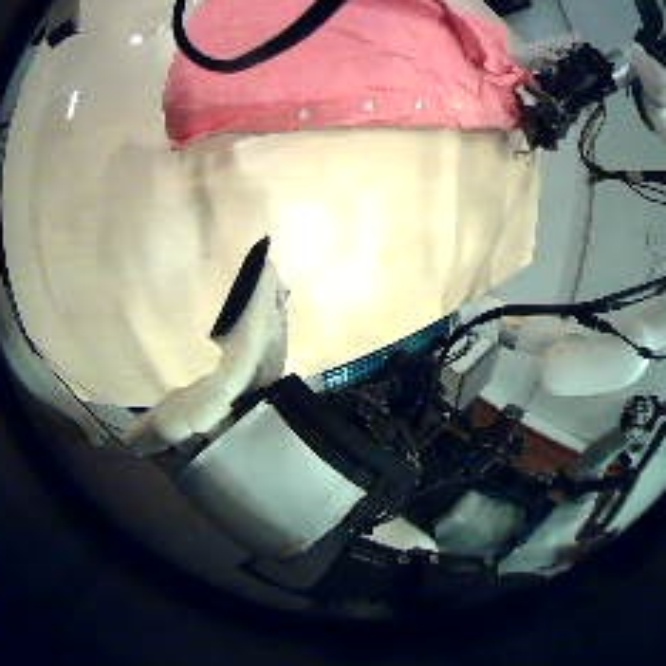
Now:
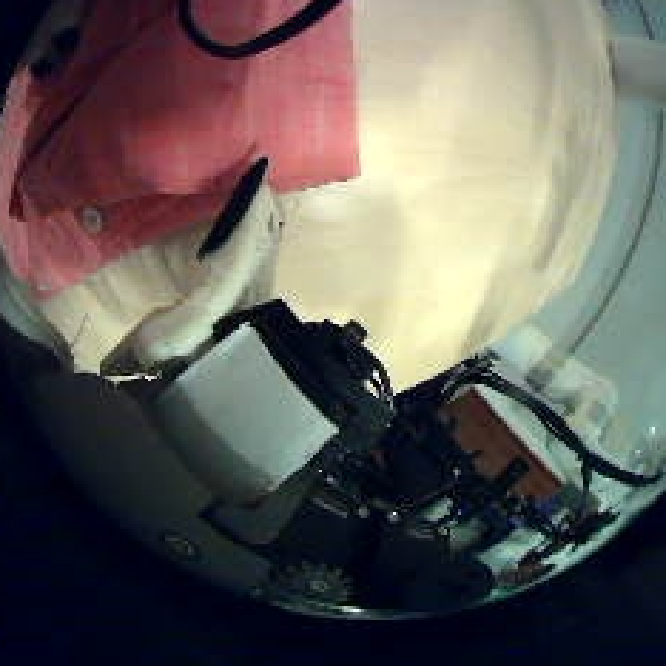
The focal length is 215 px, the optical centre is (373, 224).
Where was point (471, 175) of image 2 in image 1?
[381, 170]
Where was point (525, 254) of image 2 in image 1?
[448, 224]
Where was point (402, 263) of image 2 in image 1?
[351, 220]
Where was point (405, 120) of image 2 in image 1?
[339, 148]
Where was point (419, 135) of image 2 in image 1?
[347, 153]
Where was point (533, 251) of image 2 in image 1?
[457, 223]
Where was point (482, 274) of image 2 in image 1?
[412, 235]
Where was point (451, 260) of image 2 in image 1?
[382, 221]
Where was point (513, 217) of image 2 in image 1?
[423, 195]
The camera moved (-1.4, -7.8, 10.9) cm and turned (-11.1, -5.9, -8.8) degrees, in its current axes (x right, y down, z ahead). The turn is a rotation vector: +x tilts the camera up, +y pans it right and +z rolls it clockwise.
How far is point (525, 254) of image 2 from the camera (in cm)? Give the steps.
Same point in image 1: (448, 224)
Lens distortion: too large to triangulate
Estimated depth ≈ 21.5 cm
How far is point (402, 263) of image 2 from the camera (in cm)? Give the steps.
Same point in image 1: (351, 220)
Lens distortion: small
Corrected for the turn = (351, 220) rotated by (11.1, 5.9, 8.8) degrees = (377, 176)
Disparity in y = 176 - 263 = -87 px
Pixels from centre = 176 - 224 = -48 px
Depth = (focal length · move down - pixels from centre · move ahead) / disparity = (215 · (-7.8) - (-48) · 10.9) / (-87) = (-1677 - (-523.2)) / (-87) = -1153.8 / (-87) = 13.3 cm
